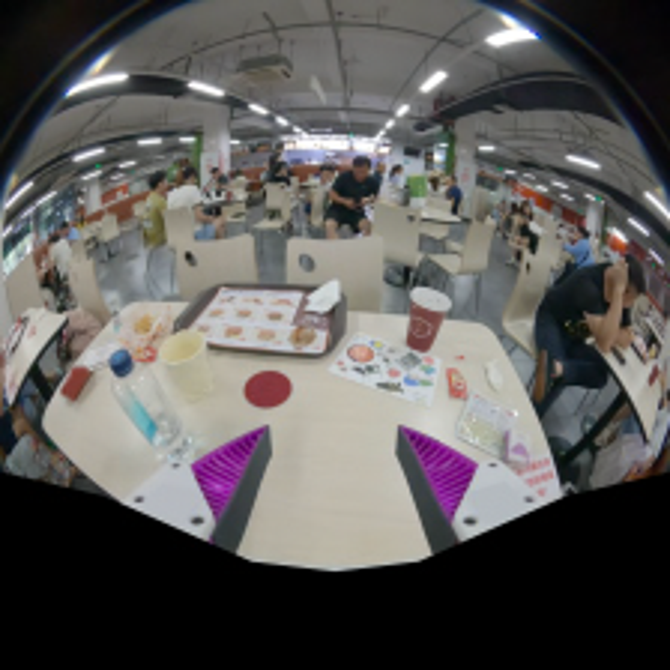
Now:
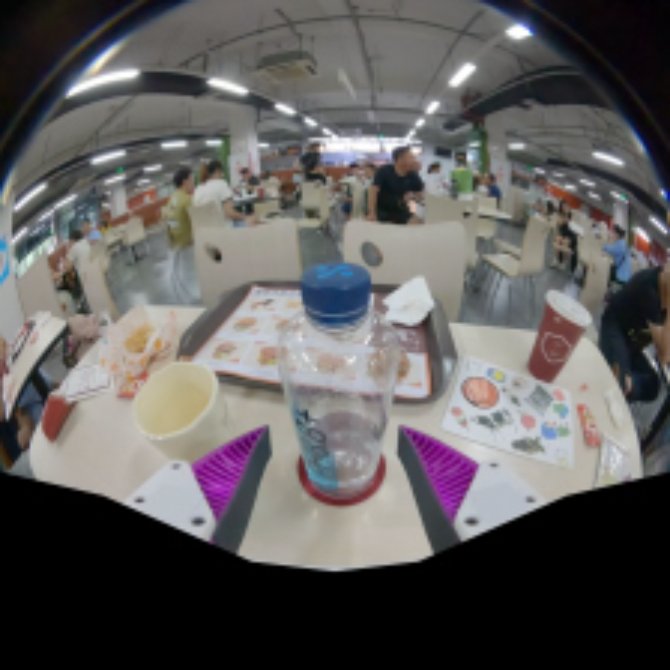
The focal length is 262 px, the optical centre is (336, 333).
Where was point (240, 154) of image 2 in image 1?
[212, 151]
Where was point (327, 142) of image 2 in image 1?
[297, 139]
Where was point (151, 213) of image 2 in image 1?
[124, 210]
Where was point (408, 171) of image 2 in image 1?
[365, 178]
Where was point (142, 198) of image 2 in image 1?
[115, 193]
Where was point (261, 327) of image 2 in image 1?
[227, 315]
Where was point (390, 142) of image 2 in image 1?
[359, 141]
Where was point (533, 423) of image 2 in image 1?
[398, 374]
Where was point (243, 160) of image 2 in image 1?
[214, 158]
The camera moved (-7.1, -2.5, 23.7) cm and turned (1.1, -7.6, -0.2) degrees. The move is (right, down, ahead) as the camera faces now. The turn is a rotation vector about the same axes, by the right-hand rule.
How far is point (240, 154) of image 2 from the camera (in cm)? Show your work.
Same point in image 1: (212, 151)
Lens distortion: too large to triangulate
Estimated depth ~ 503.7 cm
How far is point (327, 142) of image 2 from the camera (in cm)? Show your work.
Same point in image 1: (297, 139)
Lens distortion: too large to triangulate
Estimated depth ~ 564.5 cm
